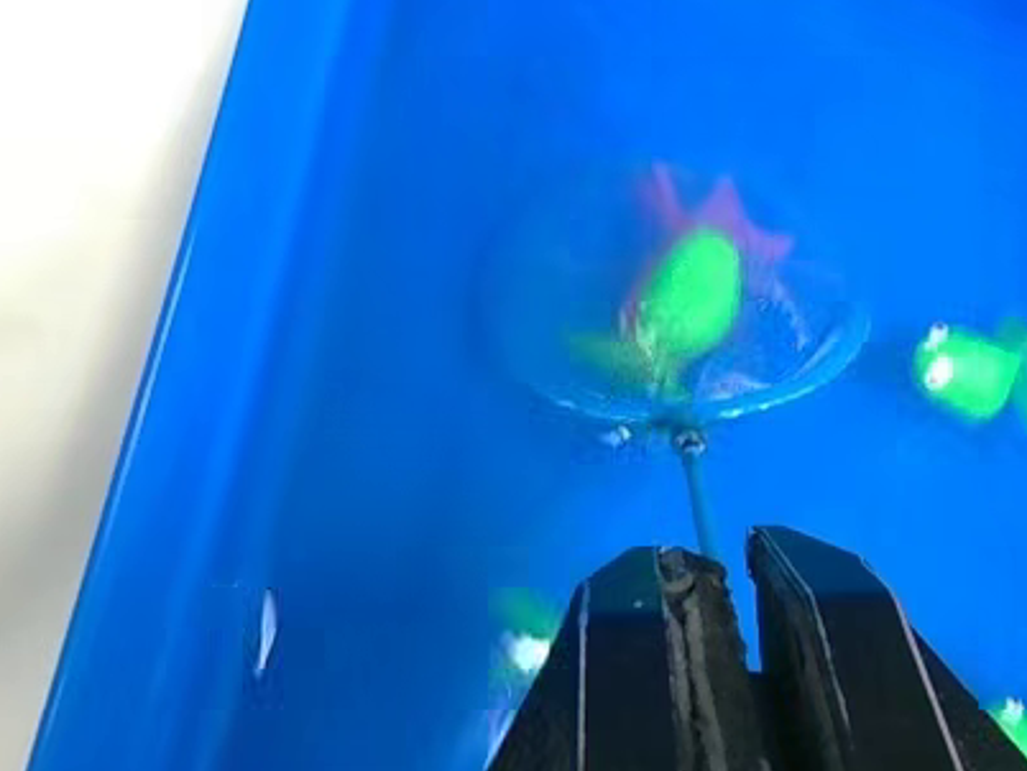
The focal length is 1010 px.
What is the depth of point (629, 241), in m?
0.19
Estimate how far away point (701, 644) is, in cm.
7.5
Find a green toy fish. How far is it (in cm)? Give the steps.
Position in the image: (683, 307)
Endpoints: (639, 282), (708, 354)
Size in the image = sqrt((708 - 639)^2 + (354 - 282)^2) = 100 px
Real size: about 1.8 cm
Depth = focal length * real size / size in the image = 1010 * 1.8 / 100 = 18.2 cm
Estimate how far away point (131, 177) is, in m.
0.18
